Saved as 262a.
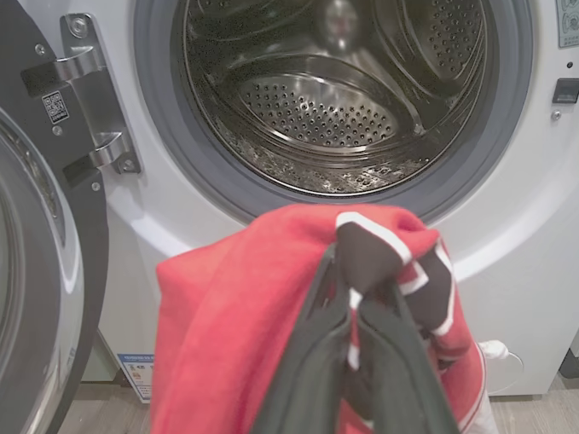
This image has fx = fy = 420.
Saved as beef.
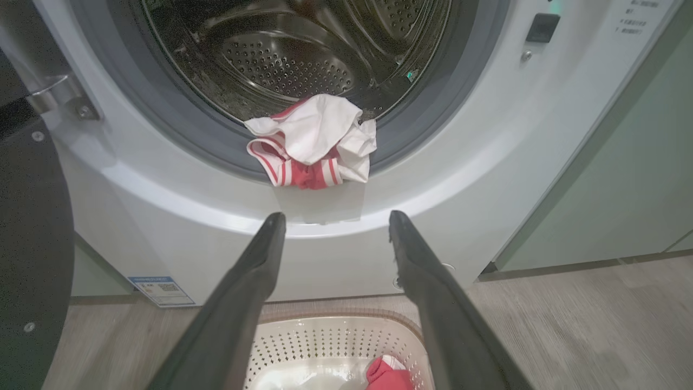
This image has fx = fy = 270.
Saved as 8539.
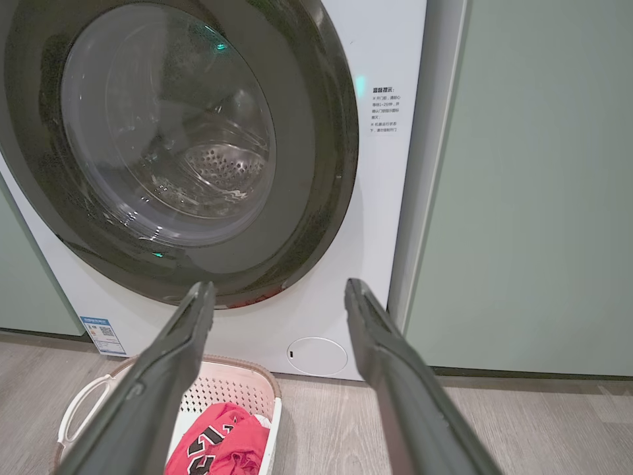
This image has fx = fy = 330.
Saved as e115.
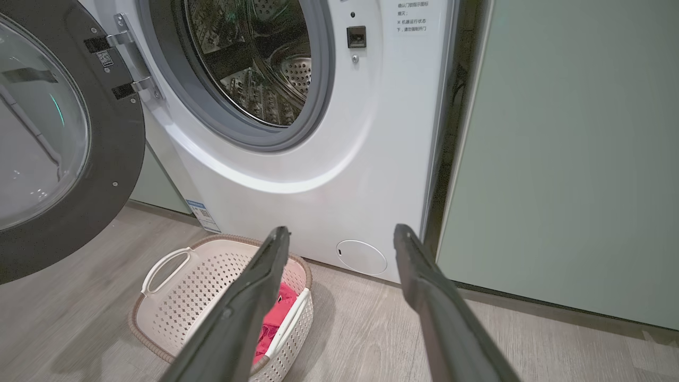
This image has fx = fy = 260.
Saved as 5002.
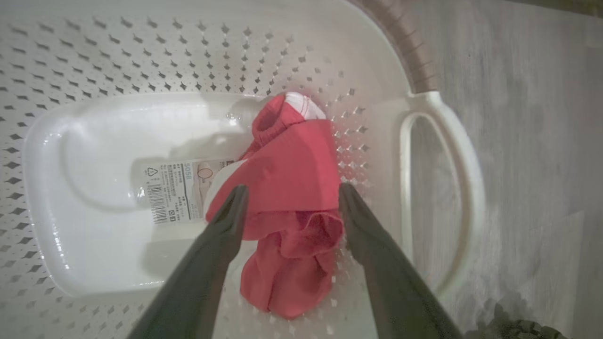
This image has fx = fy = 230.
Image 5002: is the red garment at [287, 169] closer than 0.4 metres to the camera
Yes

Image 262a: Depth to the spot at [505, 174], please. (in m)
0.390

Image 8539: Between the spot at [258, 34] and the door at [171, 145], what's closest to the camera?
spot at [258, 34]

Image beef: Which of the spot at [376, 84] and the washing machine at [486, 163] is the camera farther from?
spot at [376, 84]

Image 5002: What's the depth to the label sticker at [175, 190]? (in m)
0.237

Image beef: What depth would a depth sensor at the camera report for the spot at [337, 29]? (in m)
0.525

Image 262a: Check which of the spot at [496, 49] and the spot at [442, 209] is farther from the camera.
spot at [442, 209]

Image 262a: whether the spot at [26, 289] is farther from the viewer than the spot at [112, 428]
No

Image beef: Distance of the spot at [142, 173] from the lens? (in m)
0.293

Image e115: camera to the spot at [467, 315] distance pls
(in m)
0.063

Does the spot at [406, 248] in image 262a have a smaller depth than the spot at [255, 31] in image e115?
Yes

